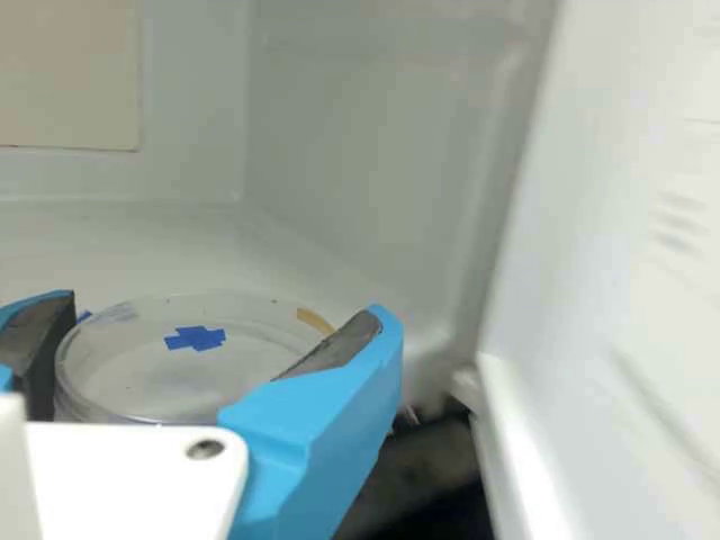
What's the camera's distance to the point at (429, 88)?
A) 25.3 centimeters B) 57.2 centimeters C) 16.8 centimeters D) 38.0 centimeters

A

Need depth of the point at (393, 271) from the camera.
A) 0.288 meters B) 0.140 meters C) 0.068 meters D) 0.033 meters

A

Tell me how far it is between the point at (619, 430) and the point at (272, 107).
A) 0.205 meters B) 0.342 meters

B

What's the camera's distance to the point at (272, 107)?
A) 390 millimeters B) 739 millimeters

A

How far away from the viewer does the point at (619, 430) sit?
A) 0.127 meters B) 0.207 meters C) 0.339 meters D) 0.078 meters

A

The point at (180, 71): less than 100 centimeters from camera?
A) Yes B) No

A

